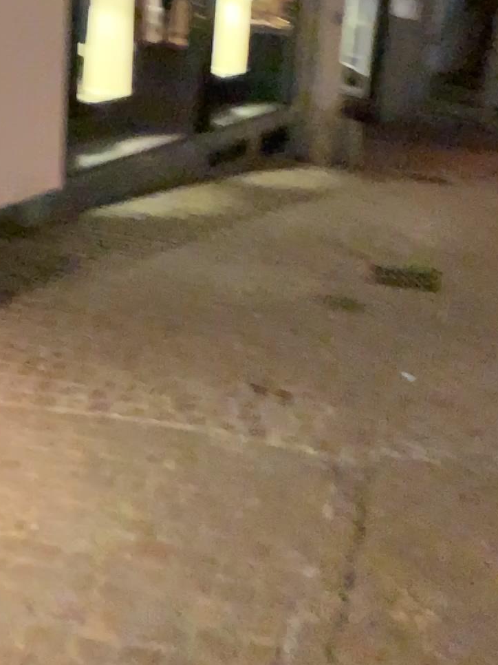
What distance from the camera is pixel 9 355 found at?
4074 millimetres

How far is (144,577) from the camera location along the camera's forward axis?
8.51ft

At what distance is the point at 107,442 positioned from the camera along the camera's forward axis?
338 cm

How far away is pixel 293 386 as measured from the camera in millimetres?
4087

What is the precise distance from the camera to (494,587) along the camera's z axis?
2.72 m

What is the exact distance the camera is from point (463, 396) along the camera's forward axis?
4.13m

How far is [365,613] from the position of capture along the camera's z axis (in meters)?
2.56

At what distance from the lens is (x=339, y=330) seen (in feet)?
16.0

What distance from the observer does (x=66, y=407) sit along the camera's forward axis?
364 cm
